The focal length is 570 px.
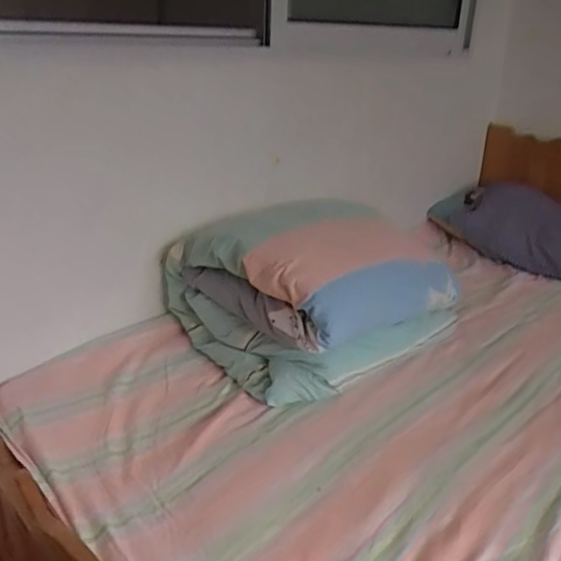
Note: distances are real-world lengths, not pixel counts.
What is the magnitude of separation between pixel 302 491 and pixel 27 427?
1.823 feet

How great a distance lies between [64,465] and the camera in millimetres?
1038

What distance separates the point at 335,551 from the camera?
0.911 meters

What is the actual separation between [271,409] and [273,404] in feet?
0.052

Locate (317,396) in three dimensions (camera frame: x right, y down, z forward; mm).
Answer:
(82, 255, 1251)

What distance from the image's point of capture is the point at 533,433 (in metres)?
1.241

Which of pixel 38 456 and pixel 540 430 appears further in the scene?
pixel 540 430

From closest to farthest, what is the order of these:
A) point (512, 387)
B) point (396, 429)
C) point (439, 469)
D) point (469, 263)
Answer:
point (439, 469), point (396, 429), point (512, 387), point (469, 263)

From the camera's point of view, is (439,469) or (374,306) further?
(374,306)

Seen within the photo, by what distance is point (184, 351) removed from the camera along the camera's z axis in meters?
1.464

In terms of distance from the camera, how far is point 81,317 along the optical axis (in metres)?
1.521

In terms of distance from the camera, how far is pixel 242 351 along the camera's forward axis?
4.480 feet

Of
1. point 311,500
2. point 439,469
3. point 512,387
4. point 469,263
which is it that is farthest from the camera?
point 469,263

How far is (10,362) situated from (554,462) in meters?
1.175

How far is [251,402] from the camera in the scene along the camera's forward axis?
4.218 feet

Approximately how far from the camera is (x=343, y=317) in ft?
4.796

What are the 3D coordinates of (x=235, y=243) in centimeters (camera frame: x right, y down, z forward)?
(-10.1, -8.5, 129.5)

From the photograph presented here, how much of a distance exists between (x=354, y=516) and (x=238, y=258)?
1.914 ft

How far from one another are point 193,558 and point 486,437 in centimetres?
69.2

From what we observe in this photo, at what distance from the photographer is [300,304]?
1.184 metres

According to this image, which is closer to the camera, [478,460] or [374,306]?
[478,460]

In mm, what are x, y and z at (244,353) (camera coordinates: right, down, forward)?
(-86, 174, 1362)

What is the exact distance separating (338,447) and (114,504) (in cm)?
46.9
